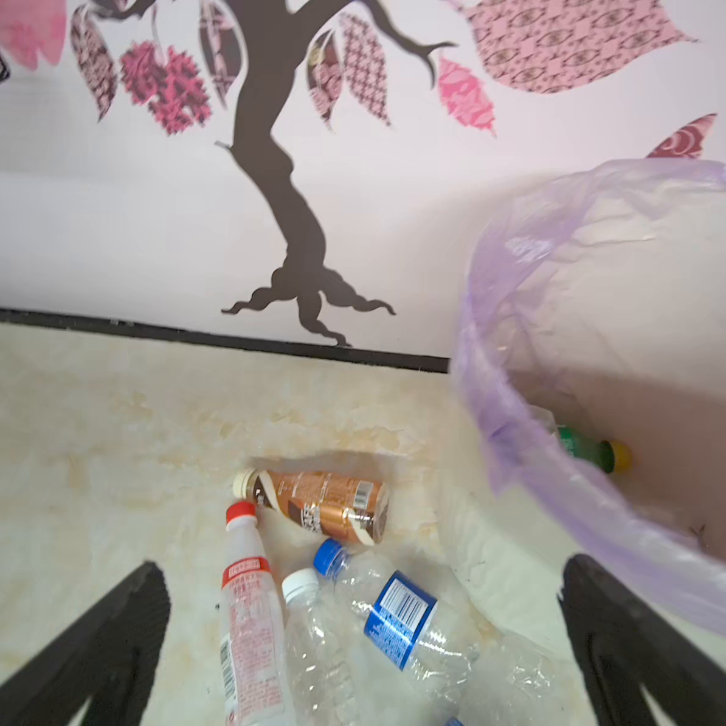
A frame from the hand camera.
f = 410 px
With x right, y down, z forward as the camera axes, give the position of the red label relative to the gripper's fingertips in cm. (-9.7, 13.7, 28.2)
State the position of the brown bottle relative to the fingertips of the gripper as x, y, z values in cm, with the camera axes being x right, y down, z forward. (-2.3, 9.1, 29.4)
